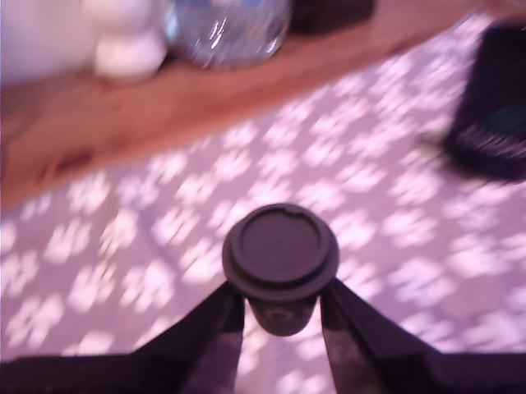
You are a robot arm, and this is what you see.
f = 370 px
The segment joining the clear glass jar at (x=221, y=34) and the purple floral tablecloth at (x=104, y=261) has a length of 31 cm.
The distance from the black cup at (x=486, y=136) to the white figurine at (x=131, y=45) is 36 cm.
